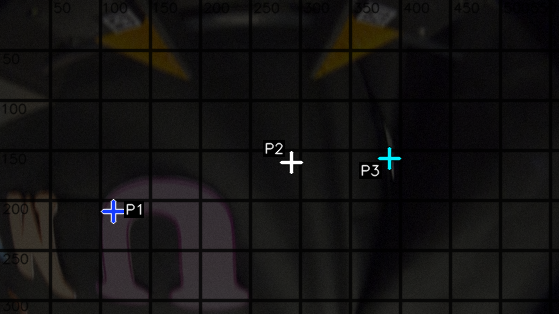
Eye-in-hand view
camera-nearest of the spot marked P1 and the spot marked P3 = spot marked P1
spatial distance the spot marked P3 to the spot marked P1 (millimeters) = 482
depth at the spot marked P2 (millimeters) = 353
